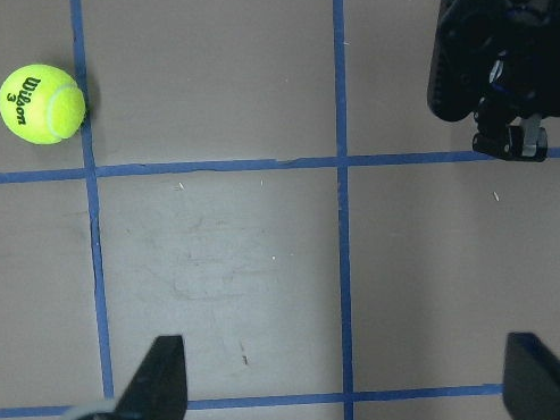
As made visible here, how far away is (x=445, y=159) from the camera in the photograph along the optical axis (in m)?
0.505

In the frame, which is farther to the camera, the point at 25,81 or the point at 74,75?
the point at 74,75

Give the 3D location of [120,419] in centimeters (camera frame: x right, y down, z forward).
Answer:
(-3.0, 4.0, 10.0)

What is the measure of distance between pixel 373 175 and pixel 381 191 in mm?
17

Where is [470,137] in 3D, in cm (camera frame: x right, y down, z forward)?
(18.5, -7.0, 50.3)

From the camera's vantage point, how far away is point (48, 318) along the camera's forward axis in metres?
0.519

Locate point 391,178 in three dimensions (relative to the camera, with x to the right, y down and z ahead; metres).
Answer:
(0.108, -0.030, 0.508)

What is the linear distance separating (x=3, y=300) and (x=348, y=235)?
1.115 ft

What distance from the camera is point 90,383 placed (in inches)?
20.55

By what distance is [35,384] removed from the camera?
0.523 meters

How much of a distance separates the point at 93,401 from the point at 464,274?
38.7 centimetres

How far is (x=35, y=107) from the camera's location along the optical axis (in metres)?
0.448

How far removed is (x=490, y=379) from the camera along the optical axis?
1.687 feet

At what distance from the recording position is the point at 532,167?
0.505m

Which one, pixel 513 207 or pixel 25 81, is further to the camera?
pixel 513 207

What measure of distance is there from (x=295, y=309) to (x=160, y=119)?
225 mm

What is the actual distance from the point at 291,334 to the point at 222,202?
0.146 meters

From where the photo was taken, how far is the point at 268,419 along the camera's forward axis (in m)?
0.522

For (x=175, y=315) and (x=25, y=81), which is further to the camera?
(x=175, y=315)

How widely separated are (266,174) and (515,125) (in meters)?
0.270

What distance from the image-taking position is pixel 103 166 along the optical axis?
0.511m
